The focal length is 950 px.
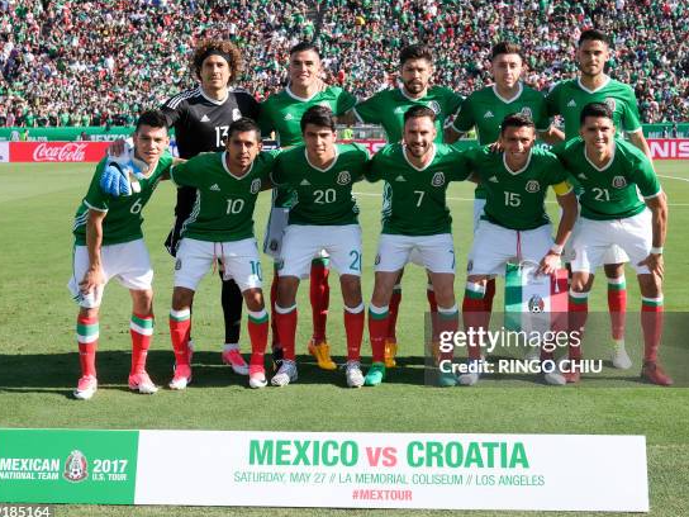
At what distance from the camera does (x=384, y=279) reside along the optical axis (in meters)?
7.48

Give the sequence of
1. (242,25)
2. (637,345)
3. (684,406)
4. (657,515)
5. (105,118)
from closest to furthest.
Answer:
1. (657,515)
2. (684,406)
3. (637,345)
4. (105,118)
5. (242,25)

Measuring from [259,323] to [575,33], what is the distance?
3834 centimetres

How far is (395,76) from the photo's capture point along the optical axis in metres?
40.8

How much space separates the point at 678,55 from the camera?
41297 millimetres

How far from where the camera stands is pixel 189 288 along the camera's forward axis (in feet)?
24.1

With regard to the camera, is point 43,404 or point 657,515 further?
point 43,404

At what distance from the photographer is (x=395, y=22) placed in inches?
1773

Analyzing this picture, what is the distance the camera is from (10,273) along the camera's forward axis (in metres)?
12.6

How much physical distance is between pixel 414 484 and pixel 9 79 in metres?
41.9

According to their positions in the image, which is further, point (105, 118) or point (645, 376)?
point (105, 118)

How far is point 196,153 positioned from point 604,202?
3.31 m

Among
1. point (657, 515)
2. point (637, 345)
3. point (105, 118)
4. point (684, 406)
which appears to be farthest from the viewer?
point (105, 118)

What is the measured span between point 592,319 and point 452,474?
4671mm

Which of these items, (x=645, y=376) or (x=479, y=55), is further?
(x=479, y=55)

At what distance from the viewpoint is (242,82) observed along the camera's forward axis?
1608 inches

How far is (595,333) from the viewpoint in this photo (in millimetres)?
8468

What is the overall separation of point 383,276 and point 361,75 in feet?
116

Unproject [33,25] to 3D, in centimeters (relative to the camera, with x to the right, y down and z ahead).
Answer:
(-1458, -1090, 4480)

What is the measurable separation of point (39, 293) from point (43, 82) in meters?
33.1

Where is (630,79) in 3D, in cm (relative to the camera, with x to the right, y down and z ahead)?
(1207, -757, 4010)

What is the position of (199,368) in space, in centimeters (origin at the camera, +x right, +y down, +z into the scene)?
(-120, 91, 791)

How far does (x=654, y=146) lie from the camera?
3566 cm
